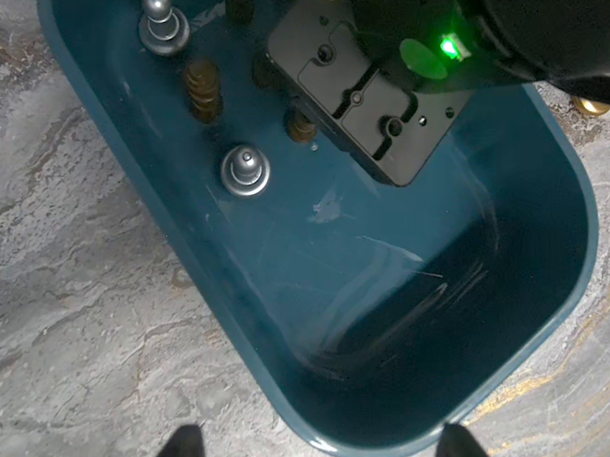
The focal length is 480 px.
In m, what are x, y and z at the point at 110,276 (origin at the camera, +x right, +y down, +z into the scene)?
(-0.092, 0.020, 0.237)

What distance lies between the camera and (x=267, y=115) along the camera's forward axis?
0.817 ft

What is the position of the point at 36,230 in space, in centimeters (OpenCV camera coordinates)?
(-12.6, -0.1, 23.3)

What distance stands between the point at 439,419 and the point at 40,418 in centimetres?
17.5

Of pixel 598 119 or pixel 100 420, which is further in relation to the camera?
pixel 598 119

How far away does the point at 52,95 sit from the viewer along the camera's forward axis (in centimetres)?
23.7

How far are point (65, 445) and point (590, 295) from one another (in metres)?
0.280

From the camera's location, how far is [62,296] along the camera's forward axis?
233 mm

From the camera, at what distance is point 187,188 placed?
0.239 meters

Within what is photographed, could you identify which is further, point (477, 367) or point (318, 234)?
point (318, 234)

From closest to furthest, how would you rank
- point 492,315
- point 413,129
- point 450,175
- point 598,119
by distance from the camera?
point 413,129, point 492,315, point 450,175, point 598,119

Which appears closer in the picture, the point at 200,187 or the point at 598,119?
the point at 200,187

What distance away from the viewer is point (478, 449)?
88 mm

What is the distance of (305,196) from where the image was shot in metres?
0.249

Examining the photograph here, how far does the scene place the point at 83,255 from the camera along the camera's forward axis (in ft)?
0.772

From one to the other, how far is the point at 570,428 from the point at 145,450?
8.68 inches

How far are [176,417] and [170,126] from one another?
5.15 inches

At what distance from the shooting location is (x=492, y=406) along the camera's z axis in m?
0.261

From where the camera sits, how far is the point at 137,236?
239mm

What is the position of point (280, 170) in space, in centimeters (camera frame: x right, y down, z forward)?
(-1.3, -3.0, 24.8)

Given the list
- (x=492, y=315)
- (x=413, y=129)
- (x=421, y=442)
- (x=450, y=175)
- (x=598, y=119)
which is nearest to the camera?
(x=413, y=129)

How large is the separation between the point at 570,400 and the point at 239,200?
208mm

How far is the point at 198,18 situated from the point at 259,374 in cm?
17.1
